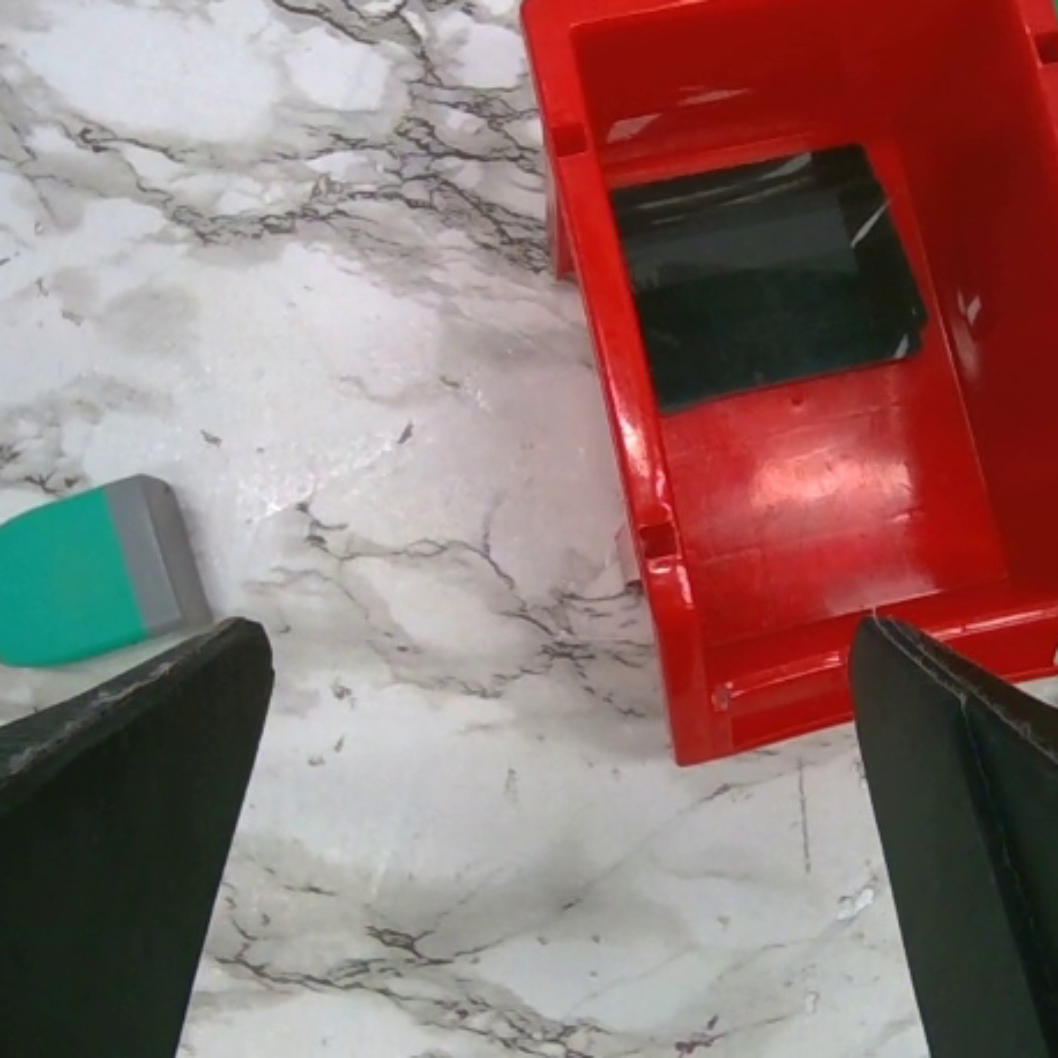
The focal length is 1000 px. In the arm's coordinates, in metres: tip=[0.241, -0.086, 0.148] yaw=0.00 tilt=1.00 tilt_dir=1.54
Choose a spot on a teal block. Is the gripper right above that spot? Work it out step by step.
Teal block: at (82, 574)
Where the gripper would land: (559, 644)
Error right in the image ≈ -0.124 m
Error up in the image ≈ 0.018 m
Image right, in the arm's axes = (cos(yaw), sin(yaw)) = (cos(0.00), sin(0.00)) = (1.000, 0.000)
Image up, in the arm's axes = (-sin(yaw), cos(yaw)) = (0.000, 1.000)
Move = error right × image right + error up × image up = -0.124 × (1.000, 0.000) + 0.018 × (0.000, 1.000) = (-0.124, 0.018) m
Target = tip + move = (0.241, -0.086) + (-0.124, 0.018) = (0.117, -0.068) m
Length of the move = √((-0.124)² + 0.018²) = 0.125 m
Lined up (within 0.02 m)? 0.125 ≥ 0.02, so no
